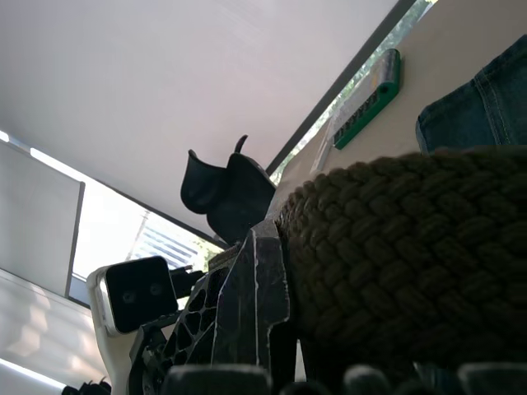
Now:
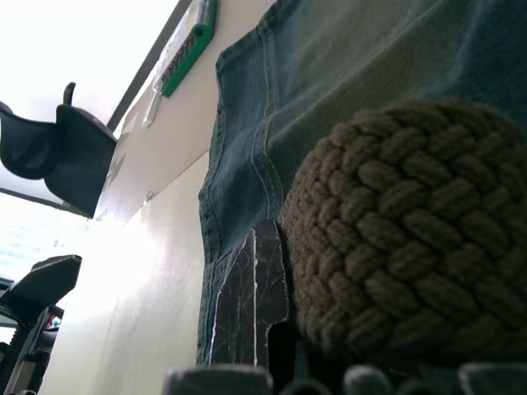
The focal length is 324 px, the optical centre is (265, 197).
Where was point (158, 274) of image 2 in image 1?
hidden
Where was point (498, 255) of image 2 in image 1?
on the gripper
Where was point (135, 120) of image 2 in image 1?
[298, 169]
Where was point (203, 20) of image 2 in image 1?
[389, 79]
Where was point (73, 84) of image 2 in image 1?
[245, 136]
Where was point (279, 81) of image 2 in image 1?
[514, 134]
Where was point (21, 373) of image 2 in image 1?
hidden
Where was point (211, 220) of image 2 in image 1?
hidden
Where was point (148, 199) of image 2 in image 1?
hidden
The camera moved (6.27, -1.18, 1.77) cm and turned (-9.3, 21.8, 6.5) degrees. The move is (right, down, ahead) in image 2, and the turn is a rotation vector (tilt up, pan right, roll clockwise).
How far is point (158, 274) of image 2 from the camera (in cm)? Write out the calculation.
In image 1: hidden, so can't triangulate
Depth ≈ 30.4 cm
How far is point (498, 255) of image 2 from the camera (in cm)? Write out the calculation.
In image 1: it moves with the camera, so can't triangulate
Depth ≈ 5.9 cm
